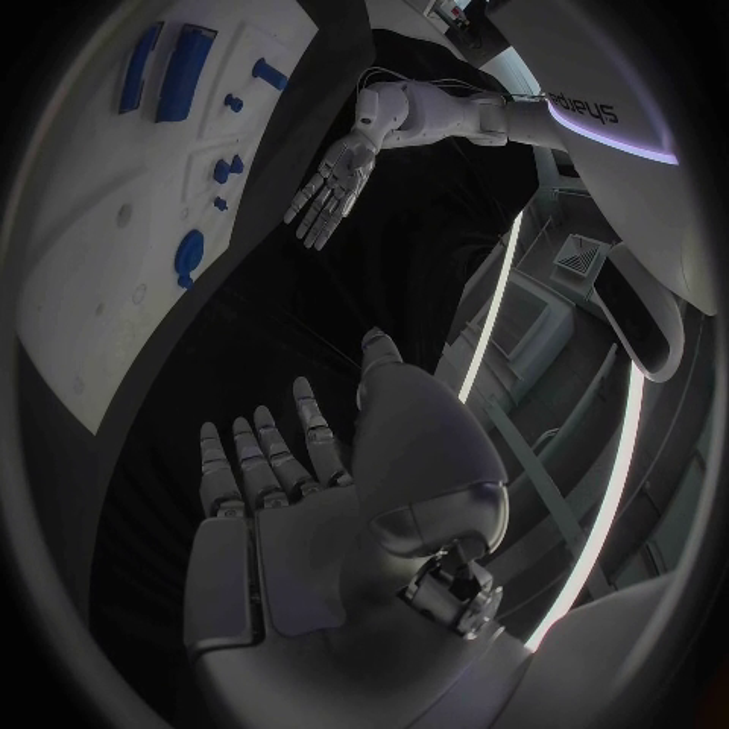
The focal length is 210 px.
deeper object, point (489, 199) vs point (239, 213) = point (489, 199)
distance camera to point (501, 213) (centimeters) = 110
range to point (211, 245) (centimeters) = 30
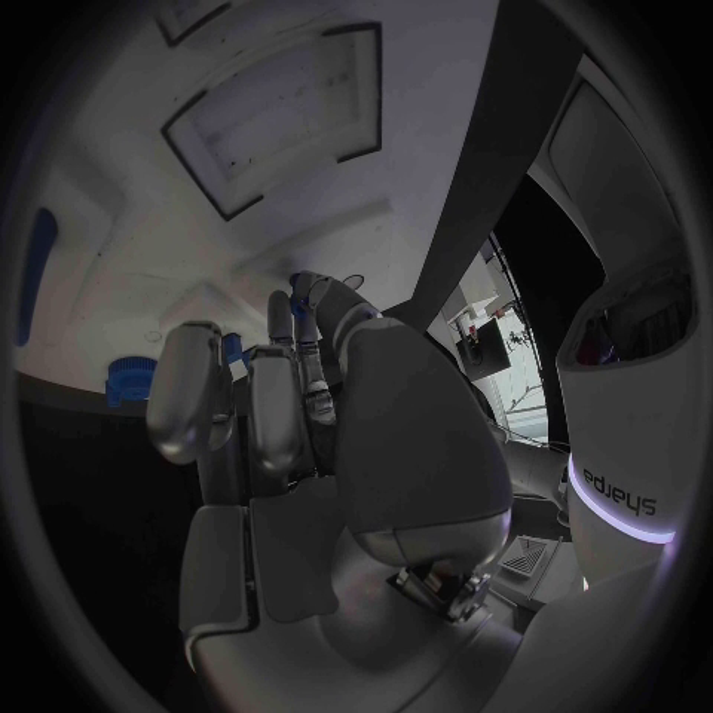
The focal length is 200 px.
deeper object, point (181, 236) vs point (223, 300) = point (223, 300)
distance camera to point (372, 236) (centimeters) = 13
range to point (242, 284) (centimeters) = 12
